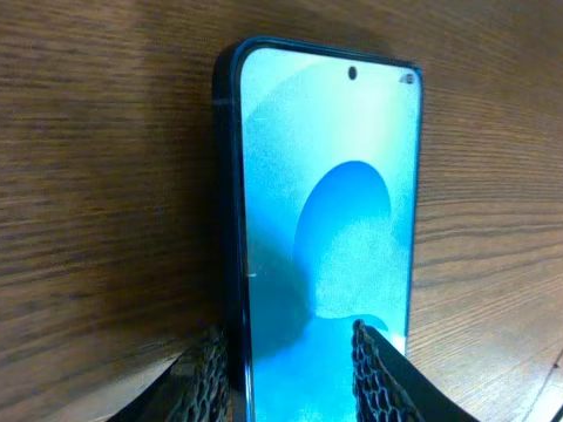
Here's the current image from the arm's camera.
straight-line distance the surface at (251,123) to the surface at (537,33):
0.18 m
the surface at (130,82) distance from the surface at (401,49):
0.09 m
distance the surface at (474,338) to the surface at (203,291):
0.16 m
the surface at (203,291) depth estimate:
0.10 m
